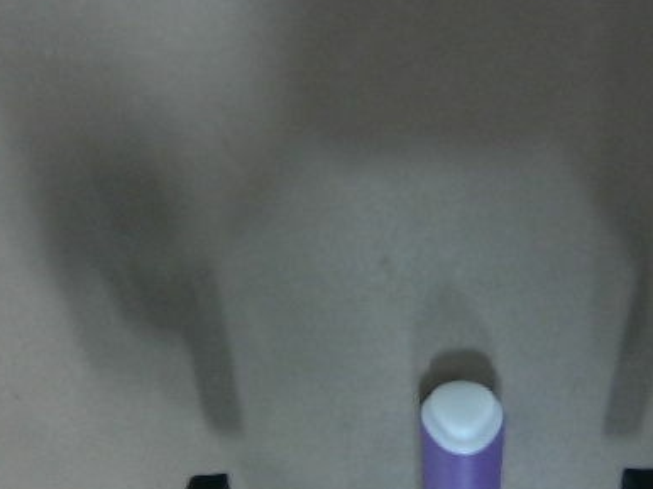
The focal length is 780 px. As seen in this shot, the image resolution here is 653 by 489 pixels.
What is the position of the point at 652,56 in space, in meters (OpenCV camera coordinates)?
(0.048, -0.028, 0.112)

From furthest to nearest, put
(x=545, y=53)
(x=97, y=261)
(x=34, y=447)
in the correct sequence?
(x=34, y=447)
(x=97, y=261)
(x=545, y=53)

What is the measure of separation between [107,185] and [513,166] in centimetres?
6.6

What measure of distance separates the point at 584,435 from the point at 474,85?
81 mm

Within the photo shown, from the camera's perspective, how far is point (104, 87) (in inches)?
4.73

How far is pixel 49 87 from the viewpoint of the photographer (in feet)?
0.396

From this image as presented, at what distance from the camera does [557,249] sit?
0.435 ft

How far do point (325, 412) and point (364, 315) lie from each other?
0.026m

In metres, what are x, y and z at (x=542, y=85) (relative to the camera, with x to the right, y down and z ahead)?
(0.032, -0.024, 0.116)

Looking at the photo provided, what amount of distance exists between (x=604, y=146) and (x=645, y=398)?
0.058 m

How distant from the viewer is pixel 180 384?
15.5cm

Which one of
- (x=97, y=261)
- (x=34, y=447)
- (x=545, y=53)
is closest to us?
(x=545, y=53)

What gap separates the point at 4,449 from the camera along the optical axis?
0.552ft

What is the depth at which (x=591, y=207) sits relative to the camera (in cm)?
12.7

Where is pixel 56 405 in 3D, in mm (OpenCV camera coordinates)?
(-54, 32, 160)

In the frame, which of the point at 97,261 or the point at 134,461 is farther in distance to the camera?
the point at 134,461

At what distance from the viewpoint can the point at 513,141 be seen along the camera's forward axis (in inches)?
4.77

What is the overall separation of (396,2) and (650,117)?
43 millimetres

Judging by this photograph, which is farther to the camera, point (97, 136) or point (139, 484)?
point (139, 484)

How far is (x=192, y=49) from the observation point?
0.380ft

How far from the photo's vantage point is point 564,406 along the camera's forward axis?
0.503ft

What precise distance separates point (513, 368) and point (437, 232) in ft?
0.114

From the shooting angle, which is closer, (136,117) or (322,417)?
(136,117)
